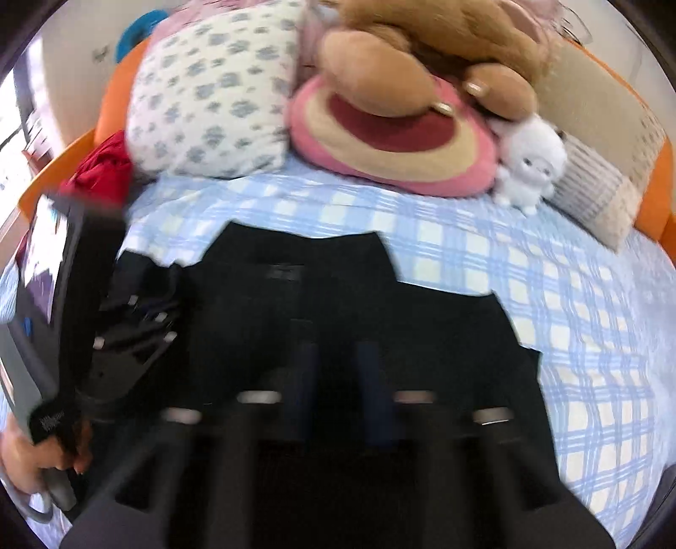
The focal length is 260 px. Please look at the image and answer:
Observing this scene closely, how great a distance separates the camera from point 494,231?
300 millimetres

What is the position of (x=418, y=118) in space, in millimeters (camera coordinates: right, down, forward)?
(102, -204, 270)

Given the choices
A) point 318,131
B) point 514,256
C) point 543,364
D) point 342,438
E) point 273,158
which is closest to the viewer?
point 342,438

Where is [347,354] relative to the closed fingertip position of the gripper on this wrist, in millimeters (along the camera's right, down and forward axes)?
(6, 16, 49)

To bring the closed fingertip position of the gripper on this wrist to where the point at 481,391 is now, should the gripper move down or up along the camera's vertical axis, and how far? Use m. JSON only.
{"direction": "down", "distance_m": 0.041}

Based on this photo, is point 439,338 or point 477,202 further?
point 477,202

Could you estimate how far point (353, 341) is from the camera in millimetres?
185

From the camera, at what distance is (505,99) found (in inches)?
9.10

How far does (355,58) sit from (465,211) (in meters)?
0.25

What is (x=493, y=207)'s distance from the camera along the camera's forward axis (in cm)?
34.2

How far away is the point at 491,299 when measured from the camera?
8.15 inches

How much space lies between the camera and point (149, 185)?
414 mm

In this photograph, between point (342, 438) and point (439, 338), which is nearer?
point (342, 438)

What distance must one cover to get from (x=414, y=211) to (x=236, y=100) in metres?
0.32

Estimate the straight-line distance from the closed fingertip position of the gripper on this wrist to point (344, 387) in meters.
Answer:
0.05

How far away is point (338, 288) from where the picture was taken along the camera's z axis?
0.695ft

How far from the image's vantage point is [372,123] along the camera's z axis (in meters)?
0.29

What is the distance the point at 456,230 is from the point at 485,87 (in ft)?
0.68

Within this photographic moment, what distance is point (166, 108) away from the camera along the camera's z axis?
0.994 feet

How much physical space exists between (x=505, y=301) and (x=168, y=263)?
39.2 centimetres

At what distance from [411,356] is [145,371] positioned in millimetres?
172

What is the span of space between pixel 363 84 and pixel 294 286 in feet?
0.78

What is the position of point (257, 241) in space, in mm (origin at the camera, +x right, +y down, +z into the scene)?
(-80, -39, 250)

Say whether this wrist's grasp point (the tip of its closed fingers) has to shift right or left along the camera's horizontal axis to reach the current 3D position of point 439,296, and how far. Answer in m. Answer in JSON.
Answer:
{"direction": "right", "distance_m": 0.088}

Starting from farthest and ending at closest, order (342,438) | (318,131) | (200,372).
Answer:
(318,131), (200,372), (342,438)

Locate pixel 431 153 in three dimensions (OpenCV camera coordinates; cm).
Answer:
(12.1, -16.4, 29.2)
